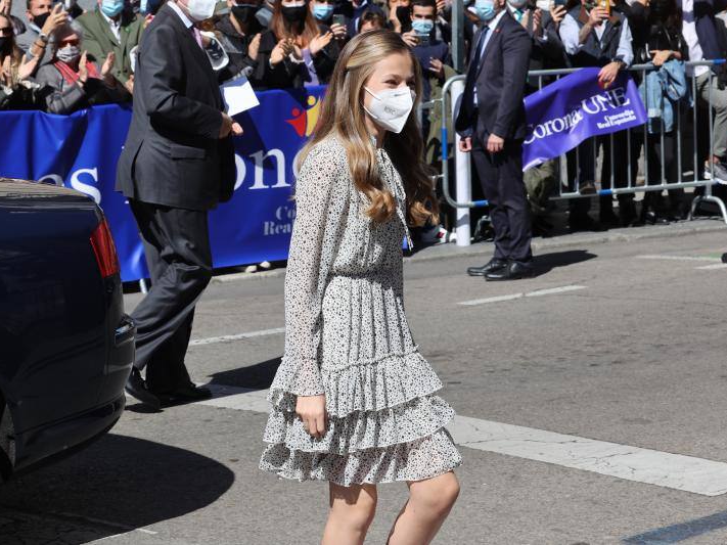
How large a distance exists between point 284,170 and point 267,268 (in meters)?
0.82

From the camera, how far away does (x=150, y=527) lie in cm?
505

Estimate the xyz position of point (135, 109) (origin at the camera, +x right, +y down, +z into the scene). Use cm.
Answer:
(-109, -78, 686)

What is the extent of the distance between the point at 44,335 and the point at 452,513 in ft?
5.07

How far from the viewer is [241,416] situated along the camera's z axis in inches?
262

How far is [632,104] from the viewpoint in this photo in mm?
13292

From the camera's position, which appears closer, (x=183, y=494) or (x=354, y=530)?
(x=354, y=530)

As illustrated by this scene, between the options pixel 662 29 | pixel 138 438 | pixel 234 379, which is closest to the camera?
pixel 138 438

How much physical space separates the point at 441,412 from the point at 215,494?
1.85 m

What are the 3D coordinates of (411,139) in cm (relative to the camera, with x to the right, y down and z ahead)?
(13, -37, 401)

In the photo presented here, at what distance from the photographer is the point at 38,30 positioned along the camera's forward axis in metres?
12.2

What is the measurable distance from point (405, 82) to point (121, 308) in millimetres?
1823

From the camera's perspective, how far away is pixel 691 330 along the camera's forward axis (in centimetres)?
837

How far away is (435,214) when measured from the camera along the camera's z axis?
403 cm

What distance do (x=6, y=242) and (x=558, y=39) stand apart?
9.25 m

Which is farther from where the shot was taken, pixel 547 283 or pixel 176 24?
pixel 547 283

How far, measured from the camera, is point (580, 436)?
6.05 meters

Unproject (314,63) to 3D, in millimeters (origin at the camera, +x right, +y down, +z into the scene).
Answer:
(-419, -1781, 12220)

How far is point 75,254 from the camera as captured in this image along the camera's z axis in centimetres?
489

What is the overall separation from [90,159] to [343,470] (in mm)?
7179

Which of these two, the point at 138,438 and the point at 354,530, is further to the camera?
the point at 138,438

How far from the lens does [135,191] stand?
676cm

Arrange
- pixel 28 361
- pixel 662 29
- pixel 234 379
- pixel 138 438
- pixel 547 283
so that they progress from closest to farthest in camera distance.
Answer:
pixel 28 361 < pixel 138 438 < pixel 234 379 < pixel 547 283 < pixel 662 29
